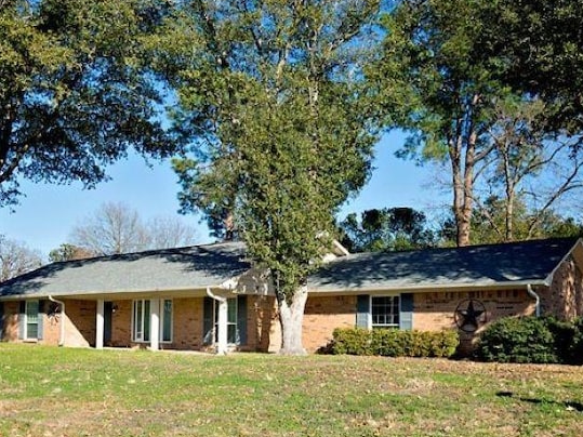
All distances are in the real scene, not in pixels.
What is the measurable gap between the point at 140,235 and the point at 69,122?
1275 inches

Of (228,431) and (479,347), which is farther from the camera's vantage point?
(479,347)

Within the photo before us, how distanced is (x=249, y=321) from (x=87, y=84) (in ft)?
30.8

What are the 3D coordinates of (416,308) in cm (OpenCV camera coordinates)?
(361, 260, 2053)

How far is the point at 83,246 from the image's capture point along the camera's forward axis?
55645 mm

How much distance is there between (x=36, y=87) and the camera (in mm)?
21192

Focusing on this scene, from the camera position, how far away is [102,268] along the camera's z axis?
27.8m

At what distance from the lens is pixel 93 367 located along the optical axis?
50.6 feet

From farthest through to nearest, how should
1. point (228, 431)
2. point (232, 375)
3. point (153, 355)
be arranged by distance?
point (153, 355) → point (232, 375) → point (228, 431)

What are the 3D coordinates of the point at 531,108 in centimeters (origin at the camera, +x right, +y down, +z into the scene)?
(1033, -472, 3083)

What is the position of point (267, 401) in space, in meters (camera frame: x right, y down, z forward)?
(-0.33, 2.53, 9.79)

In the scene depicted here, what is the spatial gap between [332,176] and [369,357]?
208 inches

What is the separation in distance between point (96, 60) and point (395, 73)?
943 cm

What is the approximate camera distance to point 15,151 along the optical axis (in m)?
24.6

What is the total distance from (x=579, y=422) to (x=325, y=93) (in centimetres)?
1464

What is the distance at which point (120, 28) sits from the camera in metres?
20.8

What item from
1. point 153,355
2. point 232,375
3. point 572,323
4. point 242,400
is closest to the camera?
point 242,400

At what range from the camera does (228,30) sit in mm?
21746

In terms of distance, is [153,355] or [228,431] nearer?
[228,431]

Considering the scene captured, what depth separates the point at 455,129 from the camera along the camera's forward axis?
3129 centimetres

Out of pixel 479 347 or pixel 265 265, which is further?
pixel 265 265

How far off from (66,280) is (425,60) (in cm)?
1569

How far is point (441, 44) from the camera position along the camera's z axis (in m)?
27.4
